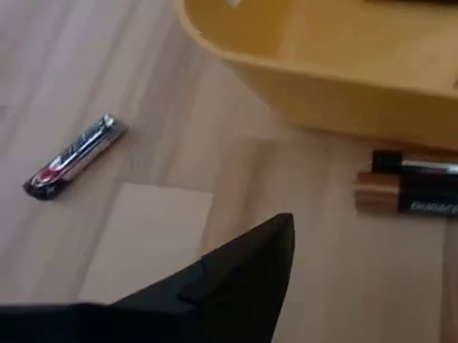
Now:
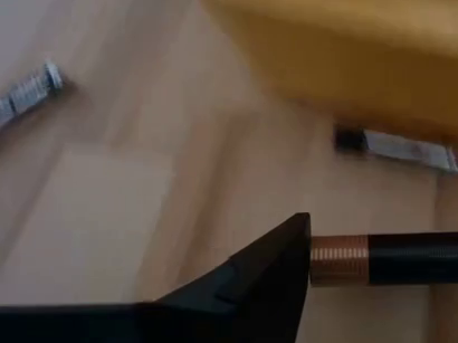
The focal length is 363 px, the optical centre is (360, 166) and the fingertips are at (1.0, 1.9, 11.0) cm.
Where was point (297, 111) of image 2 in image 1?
[317, 138]
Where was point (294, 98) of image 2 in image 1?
[314, 129]
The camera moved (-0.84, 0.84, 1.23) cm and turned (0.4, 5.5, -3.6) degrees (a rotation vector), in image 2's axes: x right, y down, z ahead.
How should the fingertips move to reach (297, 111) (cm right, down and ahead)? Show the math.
In image 1: (317, 138)
Lens distortion: small
With the camera's turn undone = (317, 138) rotated by (-0.4, -5.5, 3.6) degrees = (283, 136)
Parallax in y = 136 − 111 = 25 px
Pixels from centre = 136 − 166 = -30 px
Depth = (focal length × move down − pixels from centre × move ahead) / parallax = (363 × 0.84 − (-30) × 1.23) / 25 = (304.92 − (-36.9)) / 25 = 341.82 / 25 = 13.7 cm
Right of the camera = (x − centre x) × depth / focal length = (297 − 360) × 13.7 / 363 = -2.4 cm
Down from the camera = (y − centre y) × depth / focal length = (111 − 166) × 13.7 / 363 = -2.1 cm
Offset = (right, down, depth) − fingertips = (-2.4, -2.1, 13.7) − (1.0, 1.9, 11.0) = (-3.4, -4.0, 2.7) cm
Between the fingers? no
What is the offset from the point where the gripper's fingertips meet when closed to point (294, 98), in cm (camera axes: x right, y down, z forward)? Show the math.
In image 1: (314, 129)
Lens distortion: small
With the camera's turn undone = (314, 129) rotated by (-0.4, -5.5, 3.6) degrees = (281, 127)
Parallax in y = 127 − 98 = 29 px
Pixels from centre = 127 − 166 = -39 px
Depth = (focal length × move down − pixels from centre × move ahead) / parallax = (363 × 0.84 − (-39) × 1.23) / 29 = (304.92 − (-47.97)) / 29 = 352.89 / 29 = 12.2 cm
Right of the camera = (x − centre x) × depth / focal length = (294 − 360) × 12.2 / 363 = -2.2 cm
Down from the camera = (y − centre y) × depth / focal length = (98 − 166) × 12.2 / 363 = -2.3 cm
Offset = (right, down, depth) − fingertips = (-2.2, -2.3, 12.2) − (1.0, 1.9, 11.0) = (-3.2, -4.2, 1.2) cm
Between the fingers? no
